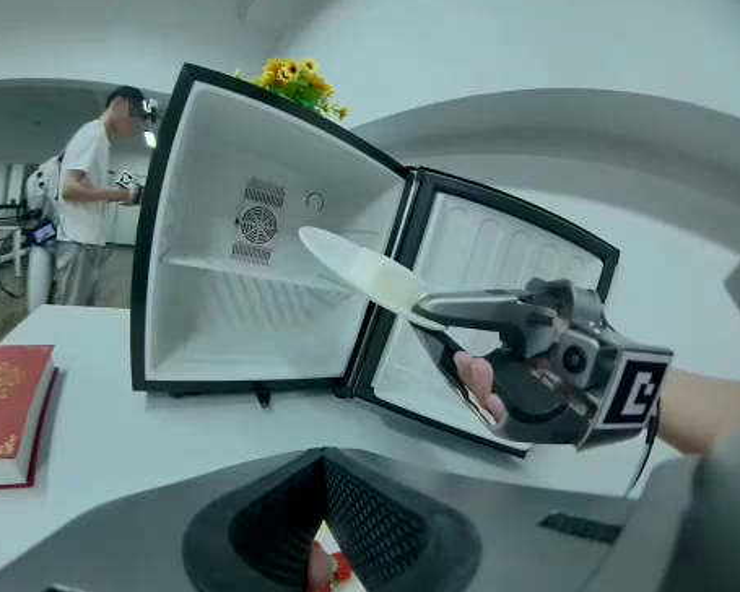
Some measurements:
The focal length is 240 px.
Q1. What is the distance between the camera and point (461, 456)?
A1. 43.4 centimeters.

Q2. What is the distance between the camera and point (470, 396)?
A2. 15.8 centimeters.

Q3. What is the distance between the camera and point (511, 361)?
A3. 17.6 centimeters.

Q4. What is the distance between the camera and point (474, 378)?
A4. 15.6 centimeters.

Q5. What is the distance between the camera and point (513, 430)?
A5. 13.6 centimeters.

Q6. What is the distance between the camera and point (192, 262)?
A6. 30.6 centimeters.

